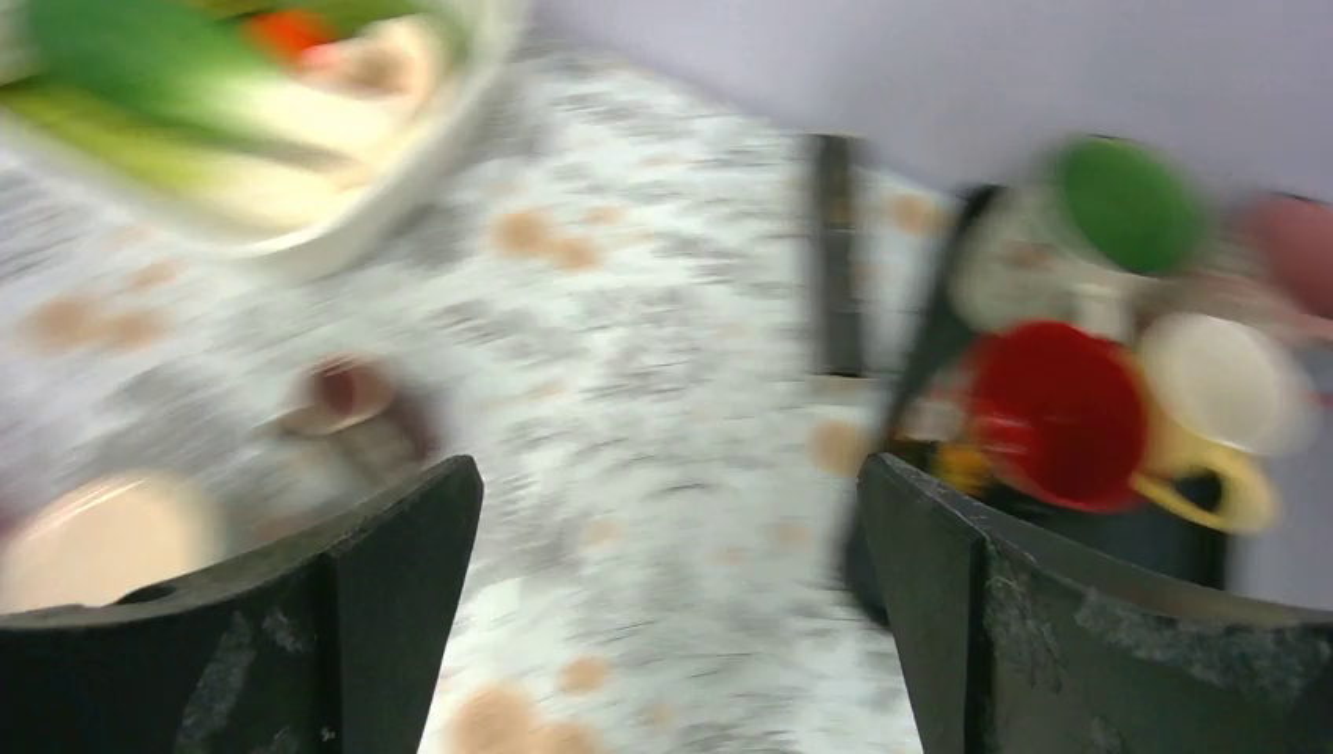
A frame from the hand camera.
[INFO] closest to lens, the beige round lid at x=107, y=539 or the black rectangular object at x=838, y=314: The beige round lid.
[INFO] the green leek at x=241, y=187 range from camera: 42.4 centimeters.
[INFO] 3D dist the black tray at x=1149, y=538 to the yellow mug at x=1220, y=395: 12.0 centimeters.
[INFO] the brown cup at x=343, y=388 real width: 3.6 centimeters.
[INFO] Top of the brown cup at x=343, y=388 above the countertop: 8.7 centimeters.
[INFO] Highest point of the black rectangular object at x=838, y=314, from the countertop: 4.9 centimeters.
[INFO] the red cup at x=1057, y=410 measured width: 8.8 centimeters.
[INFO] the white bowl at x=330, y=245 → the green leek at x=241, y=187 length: 8.1 centimeters.
